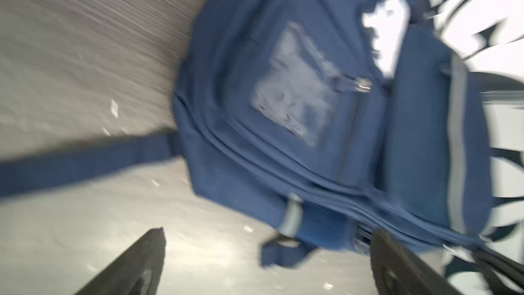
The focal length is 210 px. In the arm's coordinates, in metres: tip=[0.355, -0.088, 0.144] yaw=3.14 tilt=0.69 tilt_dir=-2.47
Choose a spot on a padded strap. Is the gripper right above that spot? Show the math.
Padded strap: at (71, 171)
Where the gripper would land: (199, 184)
Offset right in the image ~ -0.082 m
Offset up in the image ~ 0.014 m
Image right, in the arm's axes = (cos(yaw), sin(yaw)) = (cos(3.14), sin(3.14)) = (-1.000, 0.002)
Image up, in the arm's axes = (-sin(yaw), cos(yaw)) = (-0.002, -1.000)
Move = offset right * image right + offset up * image up = -0.082 * (-1.000, 0.002) + 0.014 * (-0.002, -1.000) = (0.082, -0.014) m
Goal = tip + move = (0.355, -0.088) + (0.082, -0.014) = (0.437, -0.102) m
Length of the move = sqrt(0.082**2 + (-0.014)**2) = 0.083 m
Lined up (within 0.02 m)? 0.083 >= 0.02, so no
